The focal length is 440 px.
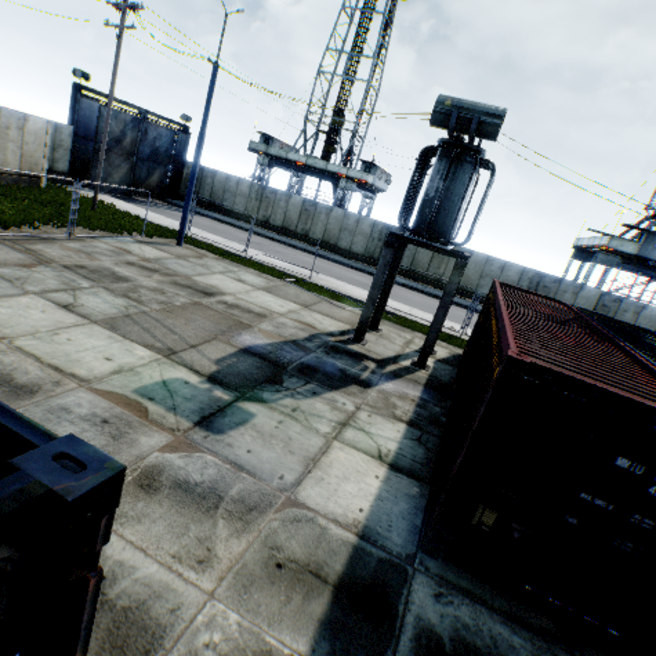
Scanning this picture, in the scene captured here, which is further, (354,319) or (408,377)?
(354,319)

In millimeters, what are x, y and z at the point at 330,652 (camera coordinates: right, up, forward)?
(21, -3206, 4425)

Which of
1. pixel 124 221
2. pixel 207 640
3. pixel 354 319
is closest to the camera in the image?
pixel 207 640

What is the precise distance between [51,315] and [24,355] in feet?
6.83

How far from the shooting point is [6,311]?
898cm

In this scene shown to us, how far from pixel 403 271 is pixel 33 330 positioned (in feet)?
91.4

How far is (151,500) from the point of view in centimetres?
548

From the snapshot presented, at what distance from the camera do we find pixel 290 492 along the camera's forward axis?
648 centimetres

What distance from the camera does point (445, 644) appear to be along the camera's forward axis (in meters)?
4.94

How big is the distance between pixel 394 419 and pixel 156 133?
3212 centimetres

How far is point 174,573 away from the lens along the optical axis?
466 cm

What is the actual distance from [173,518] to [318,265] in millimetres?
23780

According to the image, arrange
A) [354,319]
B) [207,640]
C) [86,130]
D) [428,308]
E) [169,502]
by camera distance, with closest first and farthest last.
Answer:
[207,640] → [169,502] → [354,319] → [428,308] → [86,130]

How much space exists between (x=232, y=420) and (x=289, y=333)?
18.6 feet

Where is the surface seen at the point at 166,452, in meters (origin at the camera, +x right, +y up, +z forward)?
(-2.38, -1.83, 6.43)

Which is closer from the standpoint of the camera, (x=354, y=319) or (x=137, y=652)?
(x=137, y=652)

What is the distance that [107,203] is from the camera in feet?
80.6

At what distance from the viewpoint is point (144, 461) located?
609 cm

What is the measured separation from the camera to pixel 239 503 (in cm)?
594

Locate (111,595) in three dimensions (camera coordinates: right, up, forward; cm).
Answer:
(-210, -259, 422)

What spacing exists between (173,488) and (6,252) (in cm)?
1073

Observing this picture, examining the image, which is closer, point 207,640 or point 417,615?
point 207,640

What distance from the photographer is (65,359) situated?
7.93m
